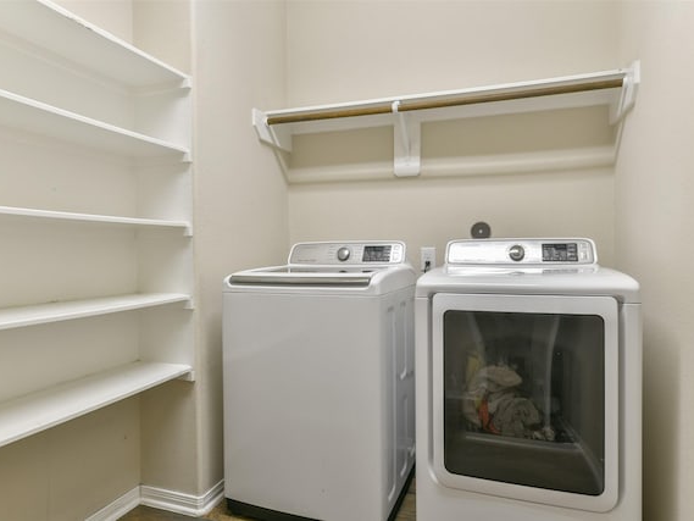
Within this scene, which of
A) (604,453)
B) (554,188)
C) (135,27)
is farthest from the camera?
(554,188)

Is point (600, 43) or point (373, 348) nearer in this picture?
point (373, 348)

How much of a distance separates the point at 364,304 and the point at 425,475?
60 cm

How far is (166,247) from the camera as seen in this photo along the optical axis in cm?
180

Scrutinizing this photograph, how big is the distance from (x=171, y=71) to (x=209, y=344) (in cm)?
110

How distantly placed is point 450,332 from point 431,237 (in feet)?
3.22

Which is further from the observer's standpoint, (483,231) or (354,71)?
(354,71)

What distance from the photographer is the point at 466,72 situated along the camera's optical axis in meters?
2.29

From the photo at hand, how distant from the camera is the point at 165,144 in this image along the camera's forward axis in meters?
1.64

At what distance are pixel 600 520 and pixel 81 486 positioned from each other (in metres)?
1.76

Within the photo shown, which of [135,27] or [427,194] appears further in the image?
[427,194]

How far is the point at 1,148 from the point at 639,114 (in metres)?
2.21

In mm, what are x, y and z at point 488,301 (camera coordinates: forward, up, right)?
(1363, -130, 441)

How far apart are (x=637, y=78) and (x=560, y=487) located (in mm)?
1491

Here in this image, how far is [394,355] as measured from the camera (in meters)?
1.70

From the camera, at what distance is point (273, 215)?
239 cm

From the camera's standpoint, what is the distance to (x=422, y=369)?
144cm

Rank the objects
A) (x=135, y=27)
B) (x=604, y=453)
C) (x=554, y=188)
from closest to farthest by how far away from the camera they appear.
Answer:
(x=604, y=453) < (x=135, y=27) < (x=554, y=188)

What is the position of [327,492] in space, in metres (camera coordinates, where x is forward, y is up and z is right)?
(1.60, -0.86, -0.07)

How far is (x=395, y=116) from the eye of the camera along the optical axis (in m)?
2.29

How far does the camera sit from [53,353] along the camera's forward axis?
150 centimetres

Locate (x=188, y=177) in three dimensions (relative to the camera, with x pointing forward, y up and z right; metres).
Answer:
(1.75, 0.34, -0.64)

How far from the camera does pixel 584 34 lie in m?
2.12
